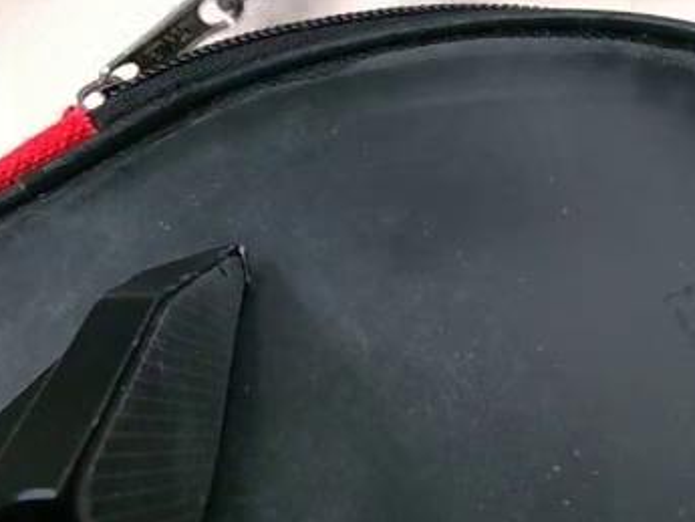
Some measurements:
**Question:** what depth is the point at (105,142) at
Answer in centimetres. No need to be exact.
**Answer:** 11 centimetres

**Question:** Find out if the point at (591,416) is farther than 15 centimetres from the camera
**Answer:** nope

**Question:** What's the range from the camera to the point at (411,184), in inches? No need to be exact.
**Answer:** 4 inches

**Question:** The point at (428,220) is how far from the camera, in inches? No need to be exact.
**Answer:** 4 inches

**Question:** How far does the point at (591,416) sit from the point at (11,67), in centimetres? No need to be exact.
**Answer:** 12 centimetres

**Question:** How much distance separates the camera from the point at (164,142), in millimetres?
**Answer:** 107 millimetres

